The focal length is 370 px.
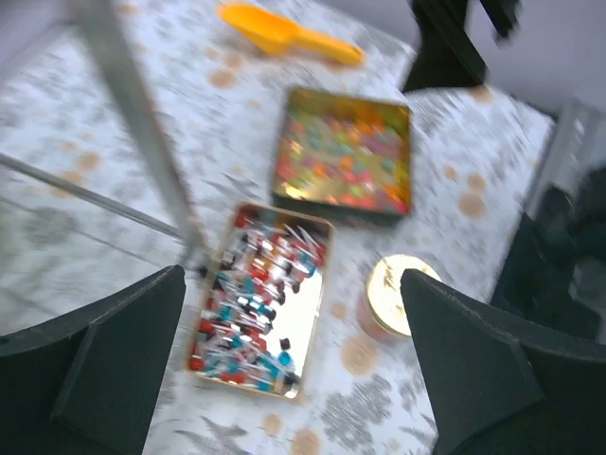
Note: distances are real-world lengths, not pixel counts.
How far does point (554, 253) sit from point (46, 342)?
0.542 metres

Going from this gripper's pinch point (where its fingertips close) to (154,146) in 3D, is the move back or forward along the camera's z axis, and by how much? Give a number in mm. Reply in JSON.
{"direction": "forward", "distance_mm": 57}

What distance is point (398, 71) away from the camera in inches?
23.65

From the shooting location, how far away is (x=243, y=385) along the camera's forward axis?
388 millimetres

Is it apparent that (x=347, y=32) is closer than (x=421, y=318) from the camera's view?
No

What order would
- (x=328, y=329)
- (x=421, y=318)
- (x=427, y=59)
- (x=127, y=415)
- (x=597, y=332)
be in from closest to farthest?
(x=127, y=415) < (x=421, y=318) < (x=427, y=59) < (x=328, y=329) < (x=597, y=332)

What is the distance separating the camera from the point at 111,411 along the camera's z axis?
0.304ft

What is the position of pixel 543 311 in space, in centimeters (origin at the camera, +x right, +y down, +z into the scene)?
(30.4, 9.8, 45.1)

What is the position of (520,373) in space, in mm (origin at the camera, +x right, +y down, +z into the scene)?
(44, 28, 71)

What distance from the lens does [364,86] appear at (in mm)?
581

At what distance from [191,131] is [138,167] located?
0.288 feet

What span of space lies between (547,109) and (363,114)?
1.166ft

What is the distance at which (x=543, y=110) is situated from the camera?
62.9 cm

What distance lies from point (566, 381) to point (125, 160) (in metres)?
0.517

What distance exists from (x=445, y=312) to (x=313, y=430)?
32.6cm

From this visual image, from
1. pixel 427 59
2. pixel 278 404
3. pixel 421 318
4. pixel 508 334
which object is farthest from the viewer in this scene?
pixel 278 404

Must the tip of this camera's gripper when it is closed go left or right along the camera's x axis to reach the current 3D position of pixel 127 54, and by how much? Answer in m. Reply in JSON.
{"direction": "left", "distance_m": 0.070}

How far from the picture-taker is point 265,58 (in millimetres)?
585

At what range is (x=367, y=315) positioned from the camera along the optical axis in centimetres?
41.6

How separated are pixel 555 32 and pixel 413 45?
214 mm

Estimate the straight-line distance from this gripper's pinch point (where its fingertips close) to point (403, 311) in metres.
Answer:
0.249

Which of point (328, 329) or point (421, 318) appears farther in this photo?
point (328, 329)

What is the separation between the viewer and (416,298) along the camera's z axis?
13.3 cm

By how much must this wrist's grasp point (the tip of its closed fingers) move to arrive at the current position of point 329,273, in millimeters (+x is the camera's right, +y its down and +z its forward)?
(42, 33, 299)

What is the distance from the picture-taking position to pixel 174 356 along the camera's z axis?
0.393 meters

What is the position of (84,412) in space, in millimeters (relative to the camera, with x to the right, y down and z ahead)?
(-47, 40, 81)
